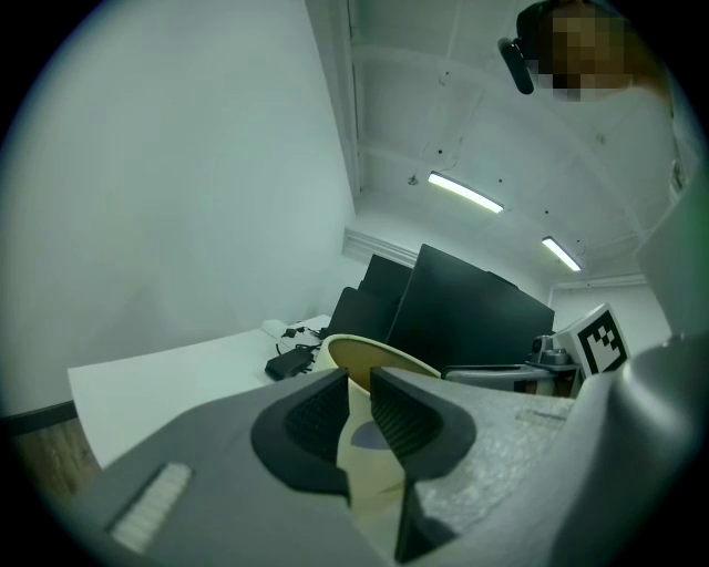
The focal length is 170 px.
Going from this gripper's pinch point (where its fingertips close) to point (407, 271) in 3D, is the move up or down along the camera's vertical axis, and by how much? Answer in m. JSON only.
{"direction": "up", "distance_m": 0.107}

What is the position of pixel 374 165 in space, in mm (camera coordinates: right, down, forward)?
(354, -2261, 2769)

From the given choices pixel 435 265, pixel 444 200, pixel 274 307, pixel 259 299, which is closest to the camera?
pixel 435 265

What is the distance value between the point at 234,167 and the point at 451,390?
1166 millimetres

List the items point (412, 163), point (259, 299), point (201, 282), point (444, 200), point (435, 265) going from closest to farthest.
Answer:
point (435, 265) → point (201, 282) → point (259, 299) → point (412, 163) → point (444, 200)

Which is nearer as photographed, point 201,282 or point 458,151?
point 201,282

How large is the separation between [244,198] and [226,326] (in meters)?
0.890

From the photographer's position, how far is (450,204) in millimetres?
2807

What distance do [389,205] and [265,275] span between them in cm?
286.5

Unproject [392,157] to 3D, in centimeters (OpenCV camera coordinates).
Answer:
(58.9, -205.5, 229.4)

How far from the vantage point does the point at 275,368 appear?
308mm

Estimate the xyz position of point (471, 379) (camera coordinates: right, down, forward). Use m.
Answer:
(0.102, 0.084, 0.119)

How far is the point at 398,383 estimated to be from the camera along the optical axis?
81 mm

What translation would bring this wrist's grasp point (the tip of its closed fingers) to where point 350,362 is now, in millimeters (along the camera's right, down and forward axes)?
(-17, 67, 133)

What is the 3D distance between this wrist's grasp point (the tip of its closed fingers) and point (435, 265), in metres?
0.374

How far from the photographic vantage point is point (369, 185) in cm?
330.4

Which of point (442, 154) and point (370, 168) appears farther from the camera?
point (370, 168)

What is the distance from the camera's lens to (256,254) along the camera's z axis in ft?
3.733

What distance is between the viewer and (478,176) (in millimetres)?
2032

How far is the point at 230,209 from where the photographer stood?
786 millimetres

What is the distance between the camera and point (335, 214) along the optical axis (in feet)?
7.543

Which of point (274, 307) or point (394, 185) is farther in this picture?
point (394, 185)

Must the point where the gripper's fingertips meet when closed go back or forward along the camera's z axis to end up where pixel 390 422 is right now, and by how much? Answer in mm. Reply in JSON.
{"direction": "back", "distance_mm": 29}

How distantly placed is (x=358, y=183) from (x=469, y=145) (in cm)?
209.7

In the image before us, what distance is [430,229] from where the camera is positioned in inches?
120.69

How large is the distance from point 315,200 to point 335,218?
714 millimetres

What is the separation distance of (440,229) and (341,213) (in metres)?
1.978
